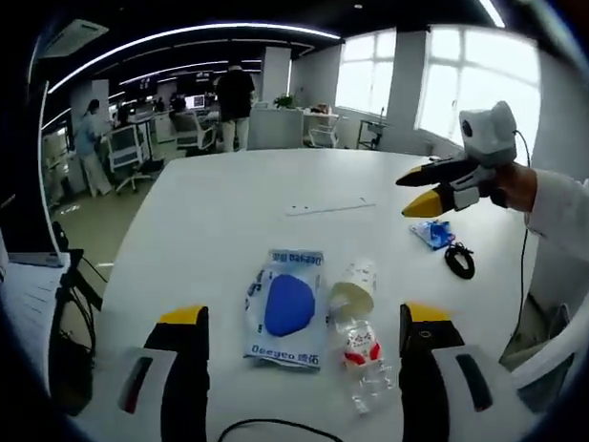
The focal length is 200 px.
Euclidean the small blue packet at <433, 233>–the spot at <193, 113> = 2.739 m.
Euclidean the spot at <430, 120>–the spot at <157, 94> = 4.406 m.
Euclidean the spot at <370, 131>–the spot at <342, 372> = 3.338 m.
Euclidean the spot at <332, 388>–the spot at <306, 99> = 6.471 m.
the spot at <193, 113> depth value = 2.079 m.
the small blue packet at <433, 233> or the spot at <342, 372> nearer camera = The spot at <342, 372>.
